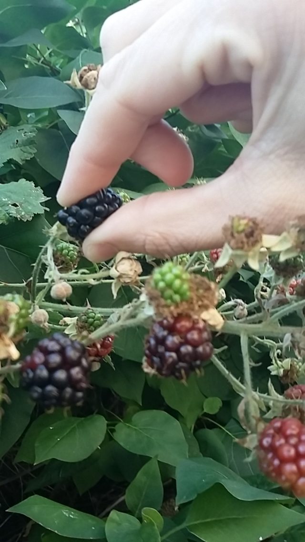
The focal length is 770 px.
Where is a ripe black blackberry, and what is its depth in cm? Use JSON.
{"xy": [56, 372], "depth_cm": 21.2}
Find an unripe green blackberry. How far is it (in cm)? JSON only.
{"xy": [172, 283], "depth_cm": 21.3}
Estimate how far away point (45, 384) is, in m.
0.212
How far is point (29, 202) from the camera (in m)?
0.295
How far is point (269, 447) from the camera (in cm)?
22.2
